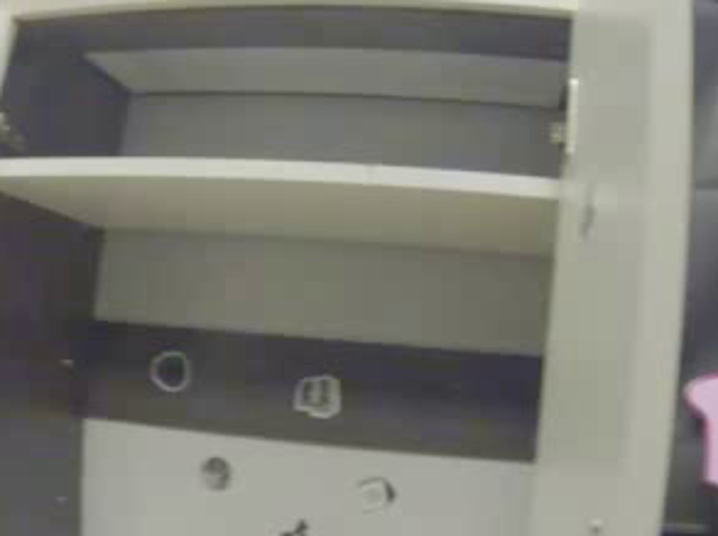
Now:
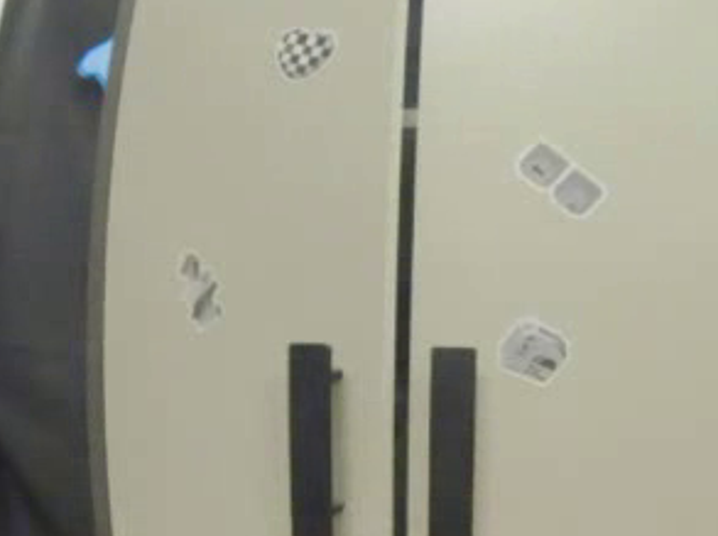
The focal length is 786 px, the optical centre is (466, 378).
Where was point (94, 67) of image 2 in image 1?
out of view
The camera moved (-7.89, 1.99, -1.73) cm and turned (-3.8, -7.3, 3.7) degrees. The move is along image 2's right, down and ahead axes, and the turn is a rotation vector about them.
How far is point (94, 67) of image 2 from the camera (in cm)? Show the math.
Same point in image 1: out of view, so can't triangulate
Estimated depth: about 109.8 cm
